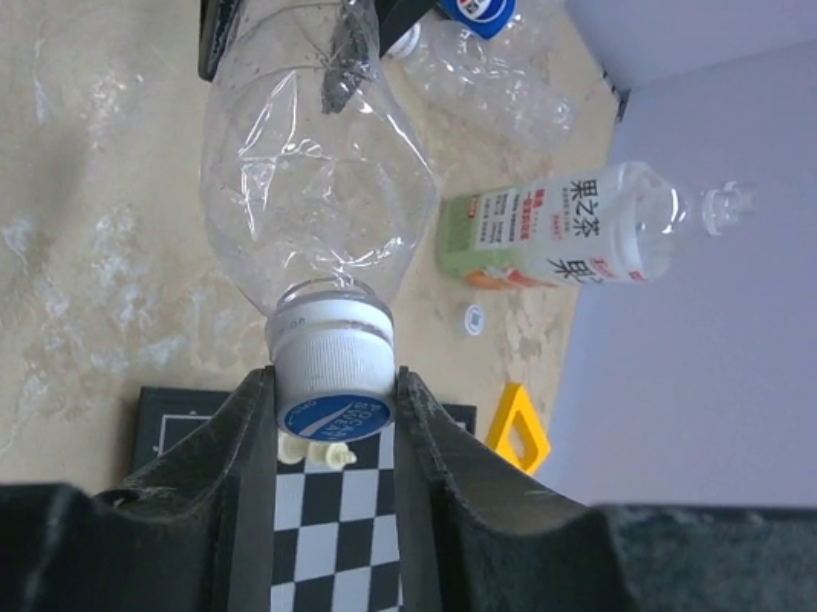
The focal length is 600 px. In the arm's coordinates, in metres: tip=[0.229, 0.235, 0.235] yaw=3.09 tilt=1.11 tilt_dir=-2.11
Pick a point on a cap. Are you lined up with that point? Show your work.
Cap: at (332, 341)
Going straight down, the gripper lands at: (43, 357)
Error right in the picture ≈ -0.011 m (as if seen from straight overhead; perspective puts the point's pixel right of the landing spot)
Error up in the picture ≈ 0.011 m
Picture right, in the arm's axes = (cos(yaw), sin(yaw)) = (cos(3.09), sin(3.09)) = (-0.999, 0.052)
Picture up, in the arm's axes = (-sin(yaw), cos(yaw)) = (-0.052, -0.999)
Move = error right * picture right + error up * picture up = -0.011 * (-0.999, 0.052) + 0.011 * (-0.052, -0.999) = (0.010, -0.012) m
Target = tip + move = (0.229, 0.235) + (0.010, -0.012) = (0.239, 0.223) m
Length of the move = sqrt(0.010^2 + (-0.012)^2) = 0.016 m
Lined up (within 0.02 m)? 0.016 < 0.02, so yes
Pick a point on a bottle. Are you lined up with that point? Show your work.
Bottle: at (614, 224)
Going straight down, the gripper lands at: (43, 357)
Error right in the picture ≈ 0.324 m
Error up in the picture ≈ 0.090 m
Picture right, in the arm's axes = (cos(yaw), sin(yaw)) = (cos(3.09), sin(3.09)) = (-0.999, 0.052)
Picture up, in the arm's axes = (-sin(yaw), cos(yaw)) = (-0.052, -0.999)
Move = error right * picture right + error up * picture up = 0.324 * (-0.999, 0.052) + 0.090 * (-0.052, -0.999) = (-0.328, -0.073) m
Target = tip + move = (0.229, 0.235) + (-0.328, -0.073) = (-0.099, 0.162) m
Length of the move = sqrt((-0.328)^2 + (-0.073)^2) = 0.336 m
Lined up (within 0.02 m)? 0.336 >= 0.02, so no
